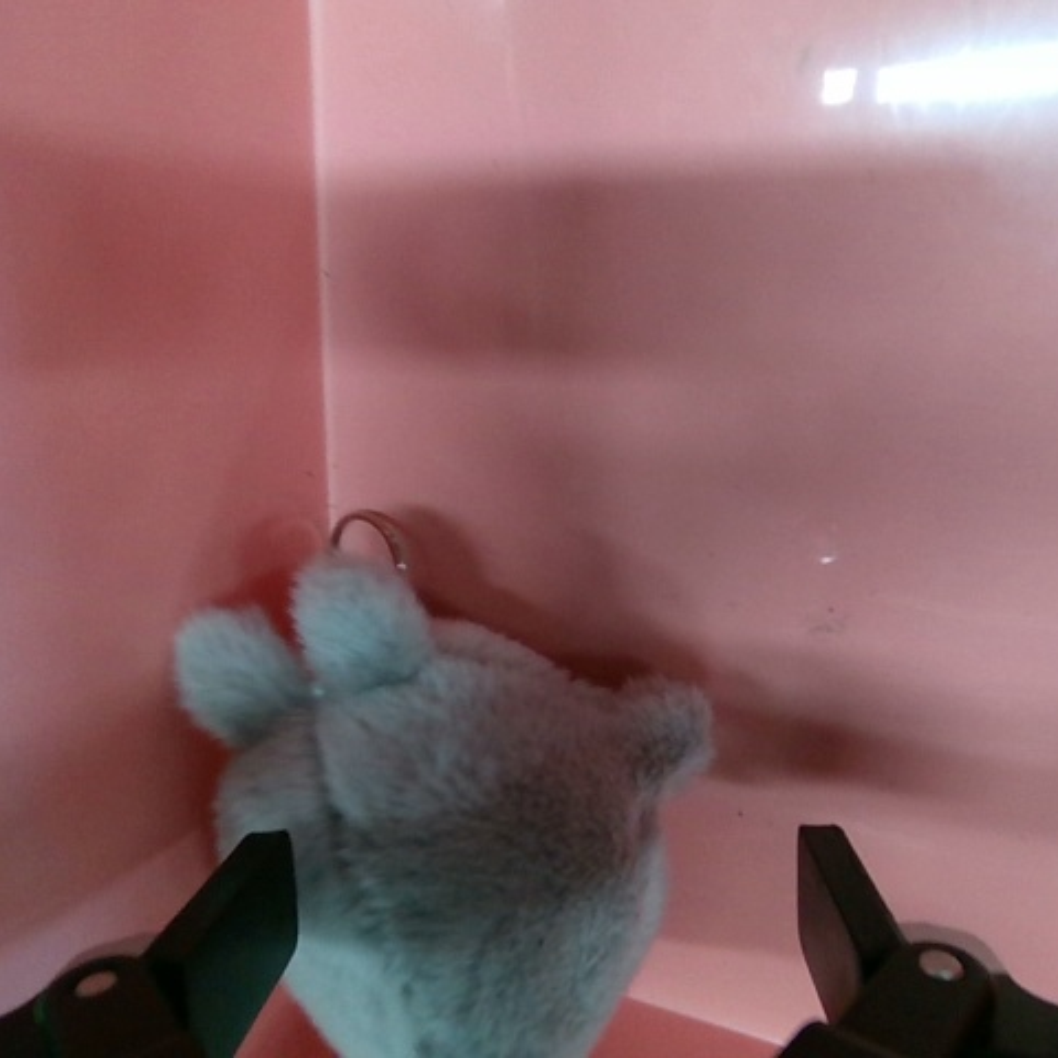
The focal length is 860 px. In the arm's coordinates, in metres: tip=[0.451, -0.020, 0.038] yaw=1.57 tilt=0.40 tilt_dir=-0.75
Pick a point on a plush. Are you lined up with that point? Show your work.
Plush: pixel (468, 794)
Going straight down, the gripper lands at: (545, 842)
Offset right in the image ≈ -0.007 m
Offset up in the image ≈ 0.024 m
Image right, in the arm's axes = (cos(yaw), sin(yaw)) = (cos(1.57), sin(1.57)) = (0.001, 1.000)
Image up, in the arm's axes = (-sin(yaw), cos(yaw)) = (-1.000, 0.001)
Move = offset right × image right + offset up × image up = -0.007 × (0.001, 1.000) + 0.024 × (-1.000, 0.001) = (-0.024, -0.007) m
New position = tip + move = (0.451, -0.020) + (-0.024, -0.007) = (0.427, -0.027) m
Distance to move = √((-0.024)² + (-0.007)²) = 0.025 m
Lined up (within 0.02 m)? 0.025 ≥ 0.02, so no
